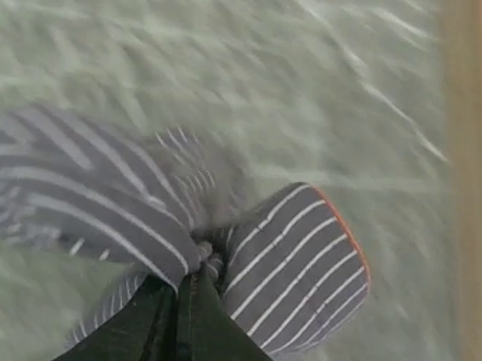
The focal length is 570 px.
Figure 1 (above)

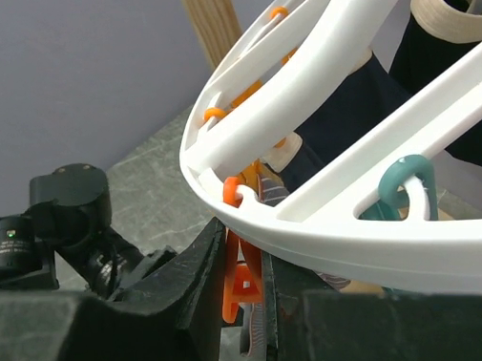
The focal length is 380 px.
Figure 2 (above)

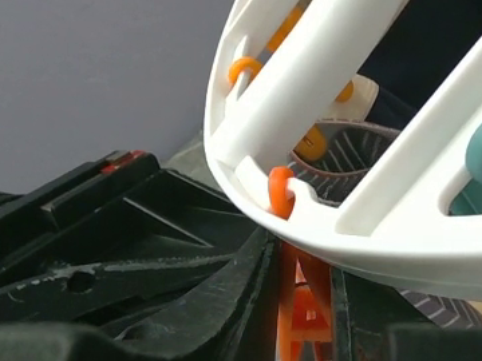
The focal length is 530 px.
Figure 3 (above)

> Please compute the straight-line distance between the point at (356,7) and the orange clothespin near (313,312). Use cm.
8.3 centimetres
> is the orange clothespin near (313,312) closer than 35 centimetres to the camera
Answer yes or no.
yes
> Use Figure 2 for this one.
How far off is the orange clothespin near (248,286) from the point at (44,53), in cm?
66.3 centimetres
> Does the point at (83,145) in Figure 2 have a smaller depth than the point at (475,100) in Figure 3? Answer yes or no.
no
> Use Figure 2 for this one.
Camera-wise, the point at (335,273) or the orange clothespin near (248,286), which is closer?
the point at (335,273)
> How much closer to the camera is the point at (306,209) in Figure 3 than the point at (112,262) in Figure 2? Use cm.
25.7 centimetres
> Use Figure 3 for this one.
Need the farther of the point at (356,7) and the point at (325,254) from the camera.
the point at (356,7)
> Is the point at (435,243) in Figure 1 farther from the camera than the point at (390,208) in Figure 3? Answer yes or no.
yes
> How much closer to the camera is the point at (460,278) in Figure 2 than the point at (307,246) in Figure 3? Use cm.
3.0 centimetres
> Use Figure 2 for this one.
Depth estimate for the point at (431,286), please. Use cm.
9.0 centimetres
